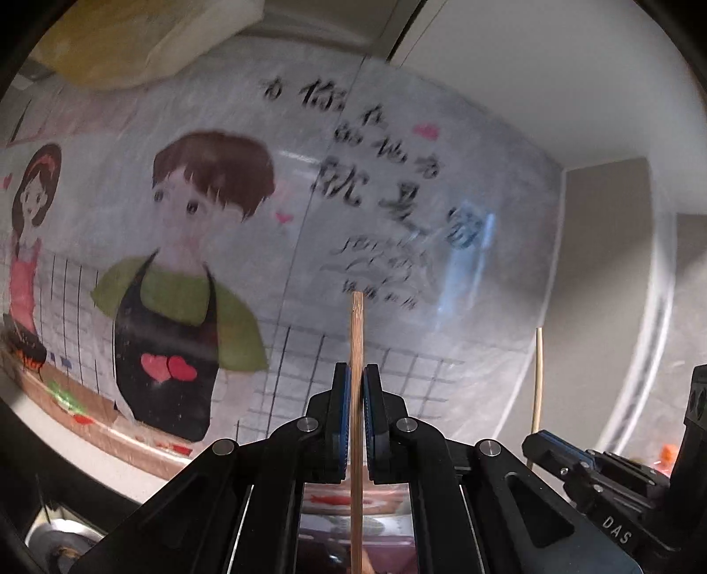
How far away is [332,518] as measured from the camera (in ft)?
1.096

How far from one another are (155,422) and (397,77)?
0.593m

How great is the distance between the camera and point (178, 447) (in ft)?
0.966

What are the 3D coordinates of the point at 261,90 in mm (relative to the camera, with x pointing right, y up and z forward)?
(-115, 259, 249)

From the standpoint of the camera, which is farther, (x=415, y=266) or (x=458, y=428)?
(x=458, y=428)

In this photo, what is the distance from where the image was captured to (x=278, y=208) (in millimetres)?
280

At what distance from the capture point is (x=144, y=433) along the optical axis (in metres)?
0.280

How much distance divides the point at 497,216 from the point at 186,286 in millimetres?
417

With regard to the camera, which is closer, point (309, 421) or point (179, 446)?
point (309, 421)

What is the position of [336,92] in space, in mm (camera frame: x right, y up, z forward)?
(-23, 258, 268)

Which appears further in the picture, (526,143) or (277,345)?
(526,143)

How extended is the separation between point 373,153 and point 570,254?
35.3 centimetres

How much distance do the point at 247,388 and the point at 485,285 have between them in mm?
343

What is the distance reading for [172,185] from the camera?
0.248 metres

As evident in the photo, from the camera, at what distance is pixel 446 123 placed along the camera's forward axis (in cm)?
30.0

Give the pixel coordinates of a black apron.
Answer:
(165, 401)

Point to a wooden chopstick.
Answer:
[356,335]

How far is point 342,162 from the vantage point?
0.285 metres

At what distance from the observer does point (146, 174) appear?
0.777 ft
